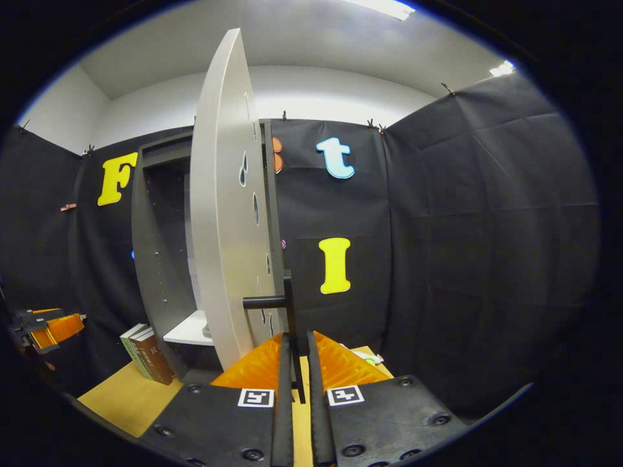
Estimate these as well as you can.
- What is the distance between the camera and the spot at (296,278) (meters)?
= 1.004
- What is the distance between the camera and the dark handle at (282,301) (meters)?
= 0.120
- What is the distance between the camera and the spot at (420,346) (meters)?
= 0.918
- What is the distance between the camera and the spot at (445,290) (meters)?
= 0.807
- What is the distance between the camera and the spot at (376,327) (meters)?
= 1.191
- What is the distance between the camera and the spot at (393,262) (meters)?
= 1.189
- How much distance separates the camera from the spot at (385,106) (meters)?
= 1.359
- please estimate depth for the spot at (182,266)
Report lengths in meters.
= 0.608
